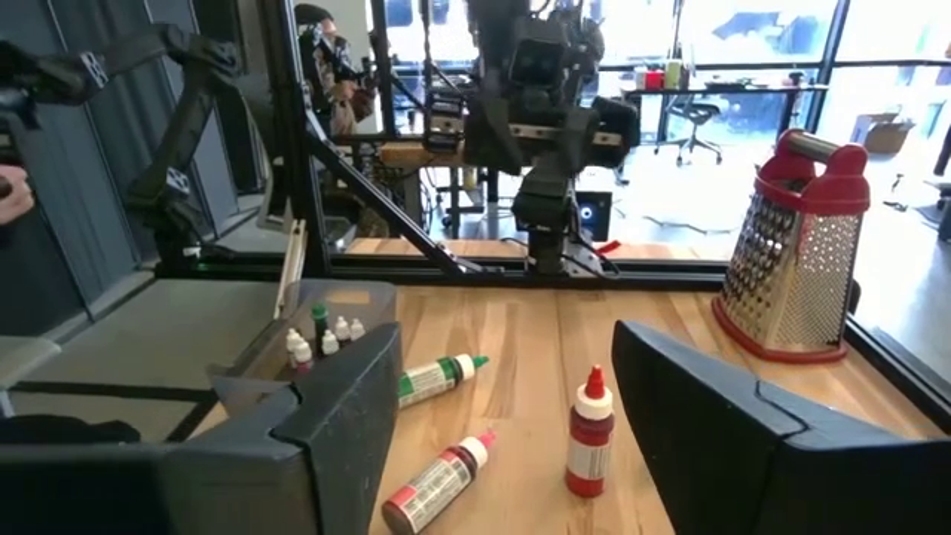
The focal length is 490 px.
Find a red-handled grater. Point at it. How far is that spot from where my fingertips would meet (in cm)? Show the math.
Where the fingertips would meet: at (519, 345), depth ≈ 10.9 cm
Red-handled grater: at (780, 303), depth ≈ 54.0 cm
Ahead = object depth - fingertip depth = 54.0 - 10.9 = 43.1 cm
Right of the fingertips ≈ 33.6 cm
Down from the fingertips ≈ 2.8 cm
Total distance = √(ahead² + right² + down²) = √(43.1² + 33.6² + 2.8²) = 54.7 cm
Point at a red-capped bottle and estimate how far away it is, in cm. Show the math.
Location: (592, 410)
Opposite edges: (570, 430), (611, 433)
Span in pixels = √((611 - 570)² + (433 - 430)²) = 41 px
Actual span ≈ 3.1 cm
Depth = focal length × actual span / span in pixels = 490 × 3.1 / 41 = 37.0 cm
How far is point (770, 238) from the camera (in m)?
0.549
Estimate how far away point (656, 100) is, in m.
4.001
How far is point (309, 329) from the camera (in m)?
0.589
